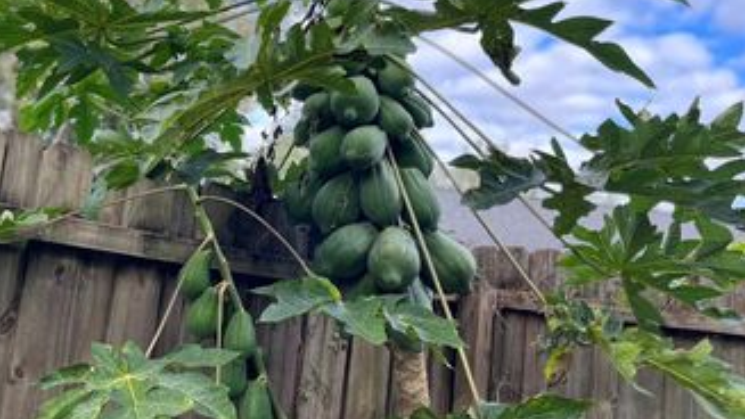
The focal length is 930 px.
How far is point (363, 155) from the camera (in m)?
2.59
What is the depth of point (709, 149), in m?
2.47
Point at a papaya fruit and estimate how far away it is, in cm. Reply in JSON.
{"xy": [256, 415], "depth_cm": 262.6}
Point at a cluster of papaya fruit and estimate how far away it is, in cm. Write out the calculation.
Position in the image: (374, 187)
Endpoints: (347, 60), (415, 349)
Size in pixels = √((415 − 347)² + (349 − 60)²) = 297 px
Physical size ≈ 87.0 cm
Depth = focal length × physical size / size in pixels = 930 × 87.0 / 297 = 272.4 cm
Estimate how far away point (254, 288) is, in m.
3.41
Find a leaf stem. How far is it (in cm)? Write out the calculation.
Position in the image: (436, 283)
Endpoints: (388, 151), (479, 411)
Size in pixels = √((479 − 388)² + (411 − 151)²) = 275 px
Physical size ≈ 75.5 cm
Depth = focal length × physical size / size in pixels = 930 × 75.5 / 275 = 255.3 cm
